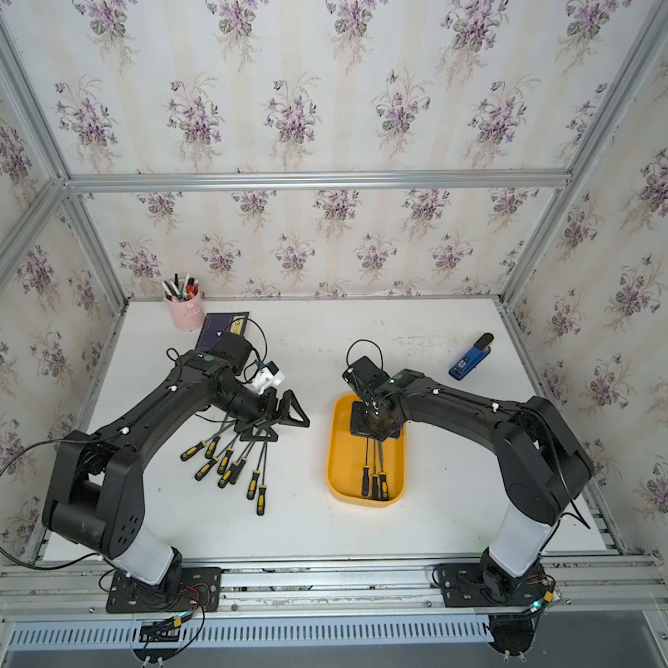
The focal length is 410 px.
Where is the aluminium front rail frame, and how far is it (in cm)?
(611, 586), 76.6 cm
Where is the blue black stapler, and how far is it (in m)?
(481, 348), 1.057 m
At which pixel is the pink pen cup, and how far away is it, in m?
(184, 297), 1.052 m
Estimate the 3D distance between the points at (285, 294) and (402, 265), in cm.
36.3
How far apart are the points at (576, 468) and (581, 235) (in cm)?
71.2
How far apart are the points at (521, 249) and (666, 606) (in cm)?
84.4
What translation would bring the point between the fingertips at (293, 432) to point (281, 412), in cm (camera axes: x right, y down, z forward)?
-1.9, -5.5, -9.0
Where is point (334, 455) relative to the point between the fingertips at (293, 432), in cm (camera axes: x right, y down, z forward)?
9.1, 8.0, 11.6
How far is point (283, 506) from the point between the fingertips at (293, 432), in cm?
17.3
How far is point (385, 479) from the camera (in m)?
0.873
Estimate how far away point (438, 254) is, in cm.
117.3
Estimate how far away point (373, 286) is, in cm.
124.8
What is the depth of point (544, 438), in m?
0.533
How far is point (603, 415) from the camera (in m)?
0.919
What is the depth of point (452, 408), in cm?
57.4
